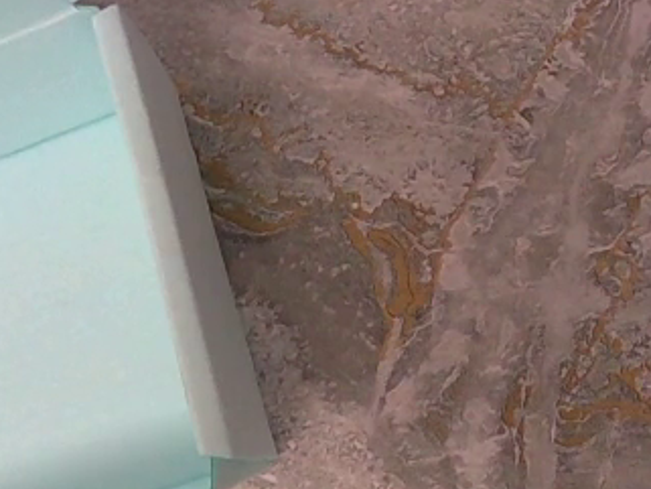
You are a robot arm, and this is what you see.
| the point at <118, 386> range from camera | 20 centimeters. |
| the point at <441, 72> range from camera | 20 centimeters. |
| the point at <45, 289> range from camera | 21 centimeters. |
